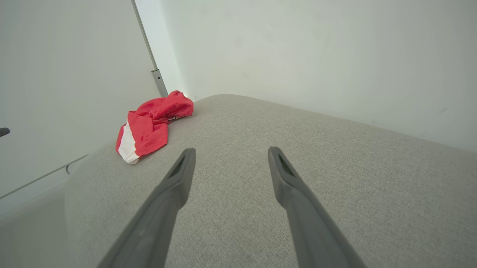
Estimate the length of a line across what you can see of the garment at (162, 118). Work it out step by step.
Physical span: about 20.4 cm
Endpoints: (115, 147), (192, 101)
Apparent span = sqrt((192 - 115)^2 + (147 - 101)^2) = 90 px
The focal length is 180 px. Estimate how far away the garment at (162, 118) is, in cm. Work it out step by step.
Depth = focal length * physical span / apparent span = 180 * 20.4 / 90 = 40.8 cm
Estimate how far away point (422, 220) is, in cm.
17.0
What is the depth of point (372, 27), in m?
0.390
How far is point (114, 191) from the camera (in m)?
0.302
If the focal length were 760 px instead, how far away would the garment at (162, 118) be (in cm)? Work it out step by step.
Depth = focal length * physical span / apparent span = 760 * 20.4 / 90 = 172.3 cm
